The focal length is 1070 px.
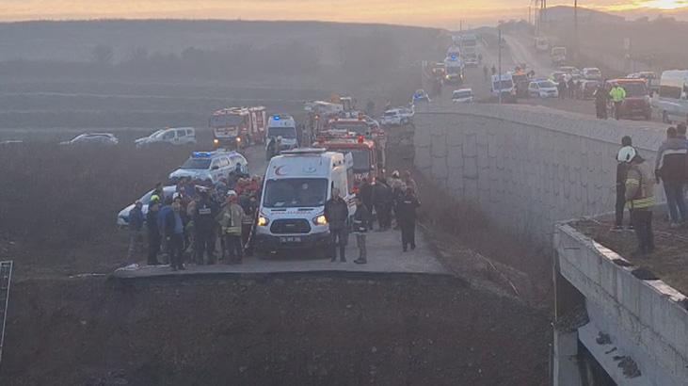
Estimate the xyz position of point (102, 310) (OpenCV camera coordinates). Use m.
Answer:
(-4.66, 2.26, 20.67)

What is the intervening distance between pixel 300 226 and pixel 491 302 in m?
5.03

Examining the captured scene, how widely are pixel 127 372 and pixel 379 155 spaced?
15554 millimetres

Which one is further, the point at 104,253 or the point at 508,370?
the point at 104,253

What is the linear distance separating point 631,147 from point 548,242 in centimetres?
1541

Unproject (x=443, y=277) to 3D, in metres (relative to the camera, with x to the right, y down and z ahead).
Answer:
(1.89, 1.60, 20.36)

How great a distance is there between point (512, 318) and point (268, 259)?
629cm

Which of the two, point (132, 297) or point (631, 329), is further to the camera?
point (132, 297)

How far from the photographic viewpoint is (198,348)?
64.3ft

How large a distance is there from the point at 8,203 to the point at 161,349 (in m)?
14.6

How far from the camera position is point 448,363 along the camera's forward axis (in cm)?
1850

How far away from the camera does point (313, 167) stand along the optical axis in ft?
79.0

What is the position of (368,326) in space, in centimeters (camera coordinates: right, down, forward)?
(44, 242, 1948)

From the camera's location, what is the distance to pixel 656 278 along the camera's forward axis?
38.3ft

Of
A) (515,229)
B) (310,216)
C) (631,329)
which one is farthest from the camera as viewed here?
(515,229)

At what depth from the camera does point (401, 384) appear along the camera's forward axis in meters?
18.3

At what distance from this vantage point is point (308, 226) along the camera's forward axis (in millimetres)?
22812

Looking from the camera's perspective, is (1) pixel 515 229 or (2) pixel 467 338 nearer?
(2) pixel 467 338

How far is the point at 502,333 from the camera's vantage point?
61.5 feet

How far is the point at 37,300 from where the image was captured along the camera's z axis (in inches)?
826

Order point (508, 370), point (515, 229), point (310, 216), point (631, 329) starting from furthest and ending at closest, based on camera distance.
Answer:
point (515, 229) → point (310, 216) → point (508, 370) → point (631, 329)

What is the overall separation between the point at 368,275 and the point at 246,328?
8.45ft

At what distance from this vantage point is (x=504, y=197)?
36.0 meters
